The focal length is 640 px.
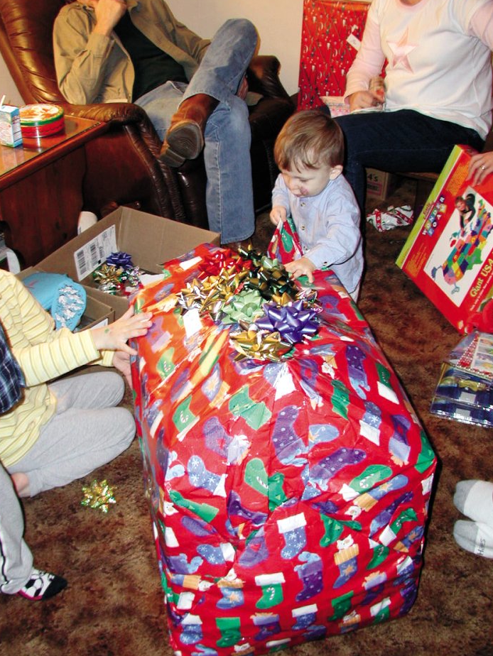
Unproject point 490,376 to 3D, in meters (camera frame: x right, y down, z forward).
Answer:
(0.70, 0.14, 1.86)

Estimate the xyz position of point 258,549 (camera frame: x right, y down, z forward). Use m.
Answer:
(0.02, 0.39, 1.14)

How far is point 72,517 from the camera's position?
162cm

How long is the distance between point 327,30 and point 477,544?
2345mm

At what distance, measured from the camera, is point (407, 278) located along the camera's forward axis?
96.6 inches

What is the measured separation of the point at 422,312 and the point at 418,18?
0.99 meters

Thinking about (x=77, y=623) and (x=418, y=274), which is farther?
(x=418, y=274)

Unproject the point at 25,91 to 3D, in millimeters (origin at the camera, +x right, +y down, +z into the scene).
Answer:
(-878, -943, 2518)

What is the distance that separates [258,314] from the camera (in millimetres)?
1251

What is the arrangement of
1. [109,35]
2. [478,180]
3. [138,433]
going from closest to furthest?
1. [138,433]
2. [478,180]
3. [109,35]

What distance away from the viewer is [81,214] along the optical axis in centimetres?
231

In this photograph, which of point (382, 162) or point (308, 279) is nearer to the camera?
point (308, 279)

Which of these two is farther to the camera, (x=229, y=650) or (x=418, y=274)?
(x=418, y=274)

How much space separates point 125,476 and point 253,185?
139 cm

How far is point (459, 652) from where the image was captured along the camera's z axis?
136 cm

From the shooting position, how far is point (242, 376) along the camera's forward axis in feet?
3.83

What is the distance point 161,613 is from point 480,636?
69 cm

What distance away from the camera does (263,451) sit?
1116mm

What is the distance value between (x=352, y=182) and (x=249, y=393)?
1324 millimetres

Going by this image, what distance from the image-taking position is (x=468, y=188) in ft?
6.99

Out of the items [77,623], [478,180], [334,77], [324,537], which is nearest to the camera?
[324,537]

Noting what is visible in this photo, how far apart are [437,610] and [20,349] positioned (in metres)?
1.09

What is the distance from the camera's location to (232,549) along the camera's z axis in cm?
116
